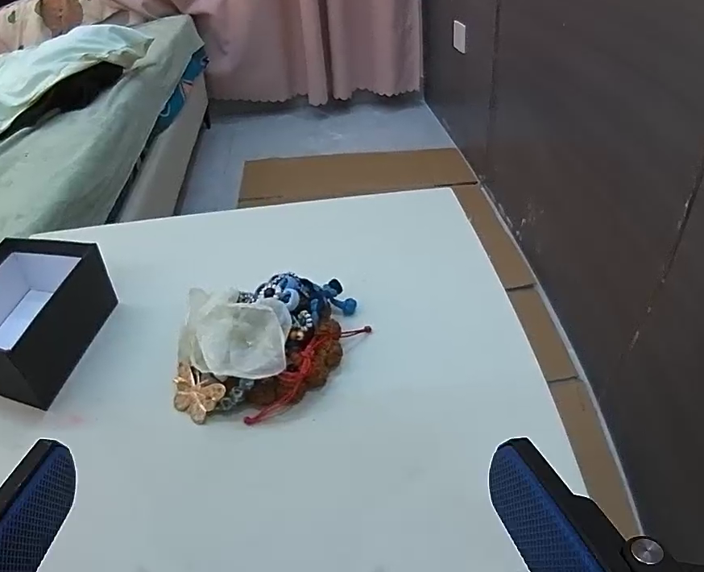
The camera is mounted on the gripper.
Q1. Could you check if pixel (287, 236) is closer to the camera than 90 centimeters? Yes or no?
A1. yes

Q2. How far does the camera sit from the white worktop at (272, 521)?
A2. Around 23.4 centimeters.

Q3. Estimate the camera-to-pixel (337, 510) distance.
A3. 23.9 centimeters, roughly.

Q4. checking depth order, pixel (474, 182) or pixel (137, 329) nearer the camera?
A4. Looks like pixel (137, 329).

